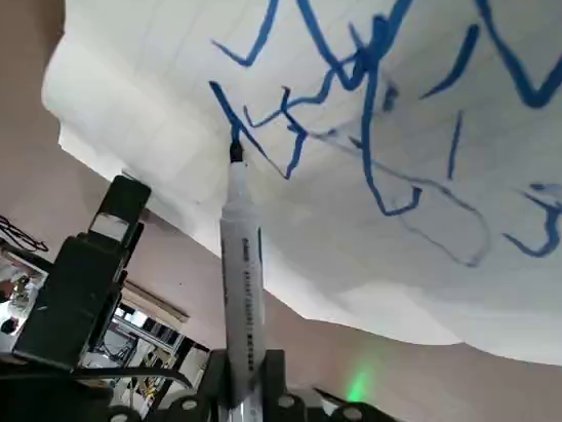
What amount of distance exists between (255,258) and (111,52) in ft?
0.263

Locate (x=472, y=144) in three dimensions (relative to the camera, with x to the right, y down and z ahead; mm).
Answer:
(44, -15, 92)

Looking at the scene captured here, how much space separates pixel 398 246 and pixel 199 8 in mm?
100

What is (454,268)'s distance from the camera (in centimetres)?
13.8

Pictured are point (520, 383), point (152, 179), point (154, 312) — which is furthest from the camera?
point (154, 312)

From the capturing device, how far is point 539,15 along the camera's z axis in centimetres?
6.6

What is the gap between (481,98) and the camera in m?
0.082

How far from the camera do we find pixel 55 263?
18.3 cm

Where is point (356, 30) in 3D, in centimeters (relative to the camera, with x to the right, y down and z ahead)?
(1.5, -3.7, 8.2)

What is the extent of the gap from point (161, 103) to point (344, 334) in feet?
0.808

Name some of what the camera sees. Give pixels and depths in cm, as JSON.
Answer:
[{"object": "marker", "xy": [243, 286], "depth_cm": 13.6}]

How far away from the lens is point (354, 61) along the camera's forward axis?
0.088 metres

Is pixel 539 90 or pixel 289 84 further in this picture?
pixel 289 84

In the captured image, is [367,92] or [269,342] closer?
[367,92]

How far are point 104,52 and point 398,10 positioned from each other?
0.306ft

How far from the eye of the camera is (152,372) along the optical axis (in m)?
0.224

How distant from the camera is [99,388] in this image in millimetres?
224

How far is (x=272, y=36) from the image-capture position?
3.65 inches
